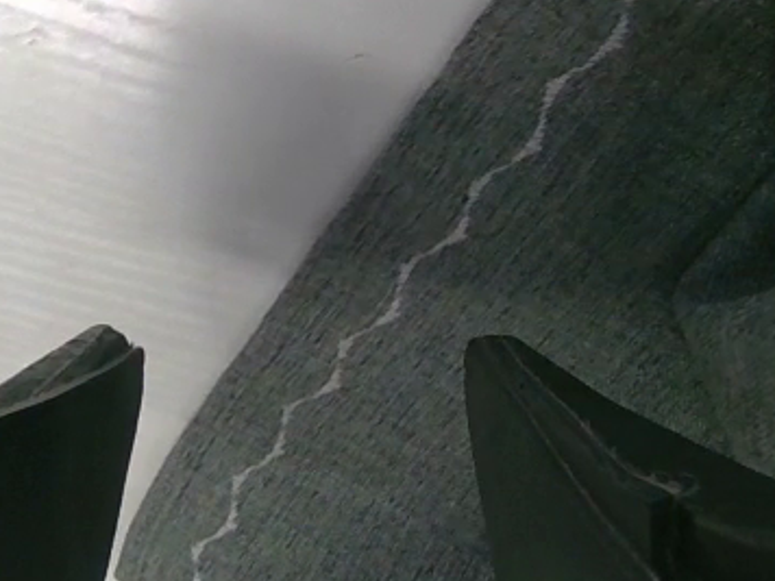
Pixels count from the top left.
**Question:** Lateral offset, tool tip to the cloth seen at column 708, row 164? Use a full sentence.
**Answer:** Taken left-right from the claw, the cloth seen at column 708, row 164 is located 7.4 centimeters to the right.

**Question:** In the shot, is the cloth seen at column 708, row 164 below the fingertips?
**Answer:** No.

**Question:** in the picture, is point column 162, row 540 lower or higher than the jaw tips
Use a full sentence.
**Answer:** Point column 162, row 540 is lower in the picture.

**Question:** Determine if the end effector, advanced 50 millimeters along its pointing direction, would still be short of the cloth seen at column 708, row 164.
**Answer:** No

